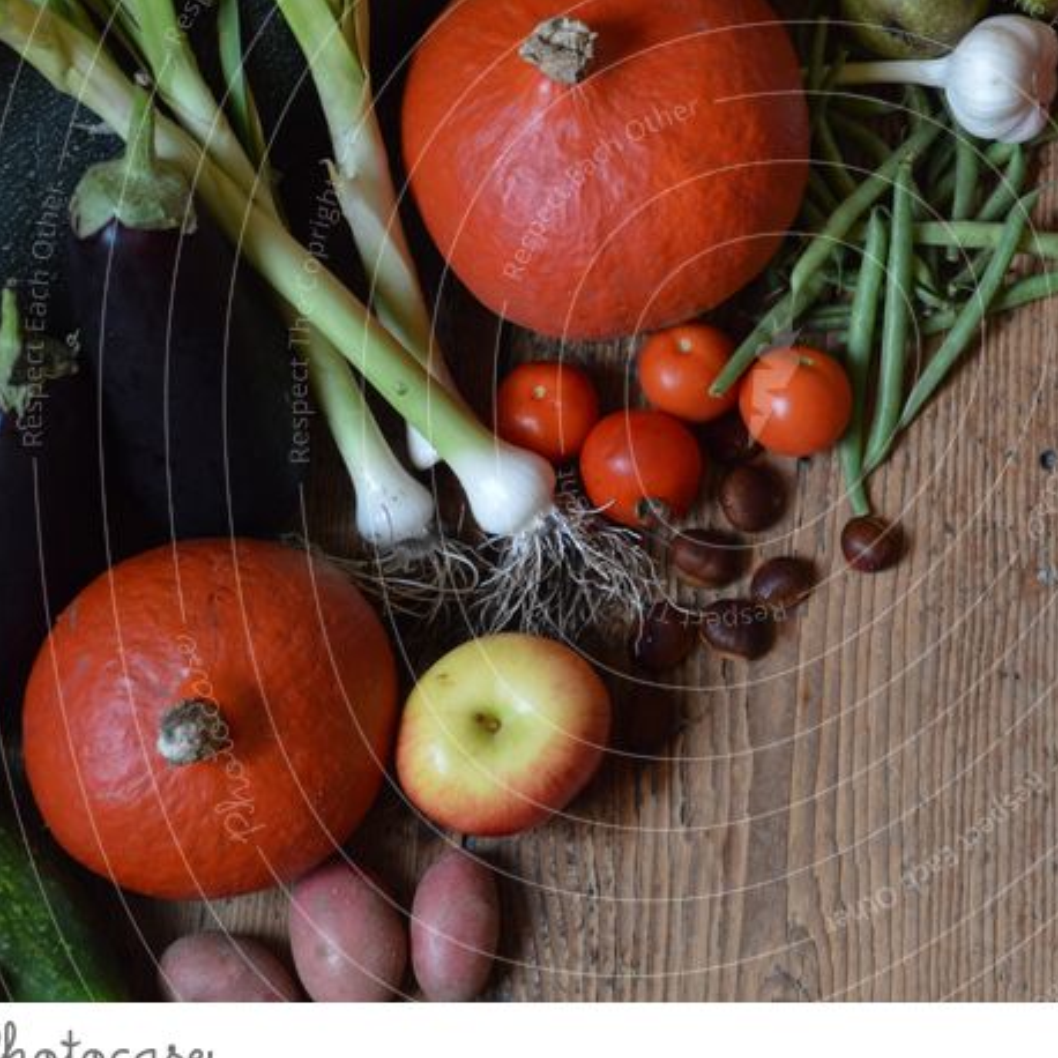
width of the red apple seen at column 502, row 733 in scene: 8.4 cm.
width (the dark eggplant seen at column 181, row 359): 7.2 cm.
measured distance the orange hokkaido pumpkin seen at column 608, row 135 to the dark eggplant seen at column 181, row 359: 17.6 cm.
